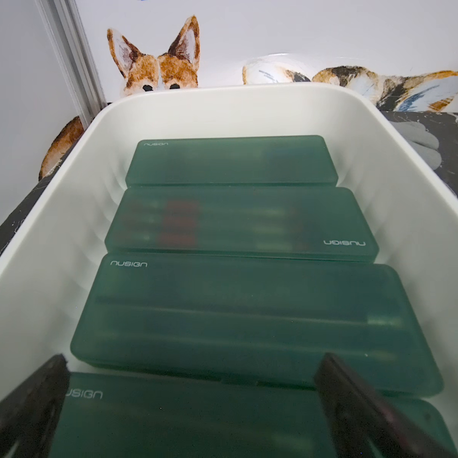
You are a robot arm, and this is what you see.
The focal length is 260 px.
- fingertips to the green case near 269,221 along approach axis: 11.3 cm
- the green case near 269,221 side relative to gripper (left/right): right
